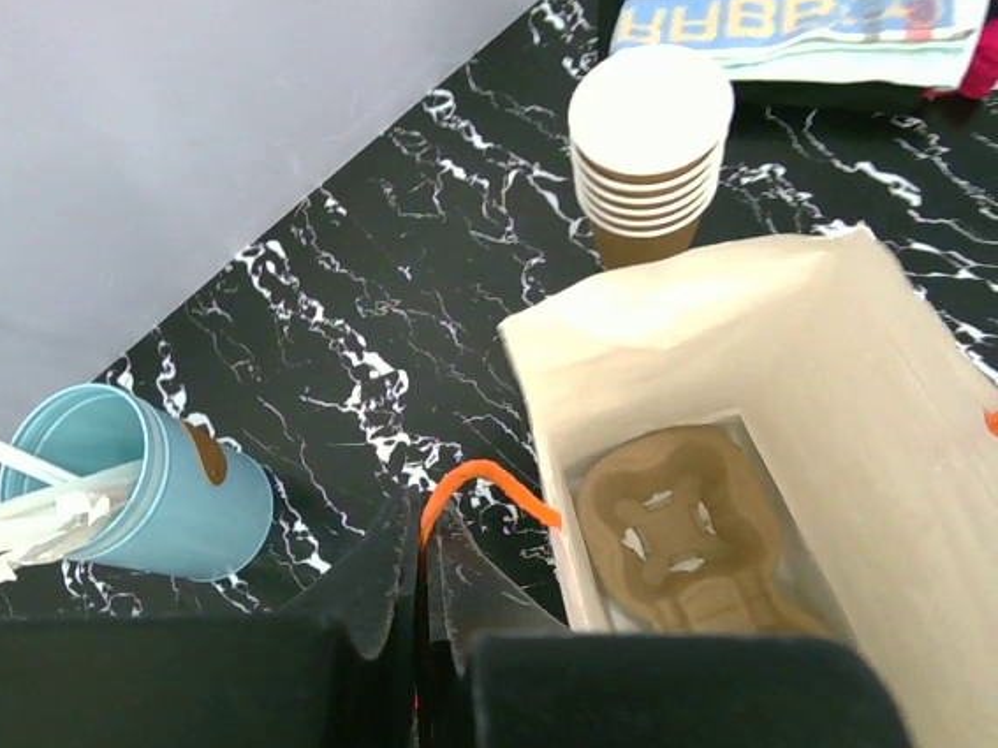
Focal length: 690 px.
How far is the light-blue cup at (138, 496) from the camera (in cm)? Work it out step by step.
Physical size: about 18.3 cm
Opposite edges: (15, 432), (254, 557)
Apparent size = sqrt((254 - 15)^2 + (557 - 432)^2) = 270 px
Depth = focal length * physical size / apparent size = 690 * 18.3 / 270 = 46.8 cm
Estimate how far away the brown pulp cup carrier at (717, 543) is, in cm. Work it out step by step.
Physical size: about 9.6 cm
Opposite edges: (608, 591), (777, 518)
Apparent size = sqrt((777 - 608)^2 + (591 - 518)^2) = 184 px
Depth = focal length * physical size / apparent size = 690 * 9.6 / 184 = 36.0 cm
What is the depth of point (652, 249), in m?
0.450
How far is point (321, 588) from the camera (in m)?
0.090
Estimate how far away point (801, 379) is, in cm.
26.6
